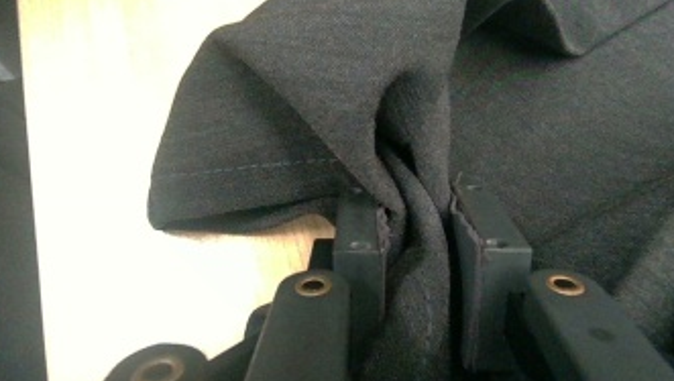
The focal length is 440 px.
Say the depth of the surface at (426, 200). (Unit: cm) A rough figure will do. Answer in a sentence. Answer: The surface at (426, 200) sits 9 centimetres from the camera.
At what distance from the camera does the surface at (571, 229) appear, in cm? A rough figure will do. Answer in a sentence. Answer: The distance from the camera to the surface at (571, 229) comes out to 11 centimetres.
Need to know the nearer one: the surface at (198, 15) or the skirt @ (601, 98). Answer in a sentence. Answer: Of the surface at (198, 15) and the skirt @ (601, 98), the one in front from the camera's view is the skirt @ (601, 98).
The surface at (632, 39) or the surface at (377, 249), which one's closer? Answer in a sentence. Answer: Checking the surface at (377, 249) against the surface at (632, 39), the one with less depth is the surface at (377, 249).
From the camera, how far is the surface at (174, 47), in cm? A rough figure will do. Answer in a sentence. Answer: The estimated depth of the surface at (174, 47) from the camera is 15 centimetres.
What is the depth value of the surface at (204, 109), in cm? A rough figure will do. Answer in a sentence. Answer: The camera sees the surface at (204, 109) at a depth of 10 centimetres.
